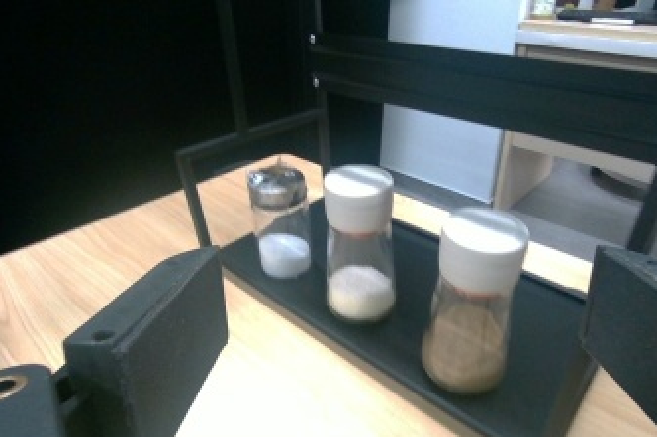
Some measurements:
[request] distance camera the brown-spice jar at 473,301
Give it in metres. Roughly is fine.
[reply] It's 0.29 metres away.
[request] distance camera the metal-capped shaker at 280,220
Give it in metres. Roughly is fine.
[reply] It's 0.43 metres away.
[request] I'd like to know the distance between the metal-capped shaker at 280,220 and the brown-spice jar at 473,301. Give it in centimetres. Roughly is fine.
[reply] It's about 22 centimetres.
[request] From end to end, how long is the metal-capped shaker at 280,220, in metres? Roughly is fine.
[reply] It's about 0.12 metres long.
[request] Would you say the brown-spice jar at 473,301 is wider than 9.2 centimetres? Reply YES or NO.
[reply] NO
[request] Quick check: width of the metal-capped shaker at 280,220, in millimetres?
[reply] It's about 54 millimetres across.
